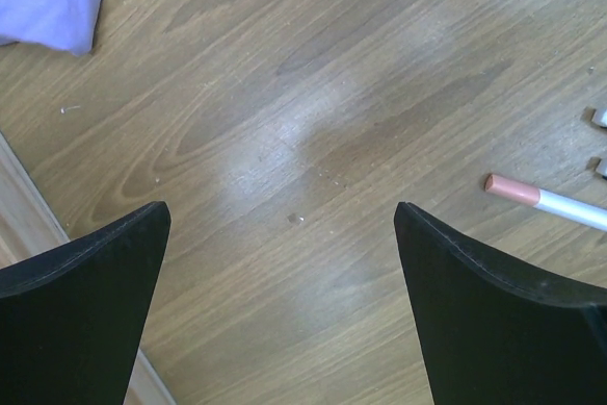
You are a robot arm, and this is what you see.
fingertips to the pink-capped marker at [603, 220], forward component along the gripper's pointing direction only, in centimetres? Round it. Still 5 centimetres.
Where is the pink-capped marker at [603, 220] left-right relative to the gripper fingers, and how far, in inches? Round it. Probably 8 inches right.
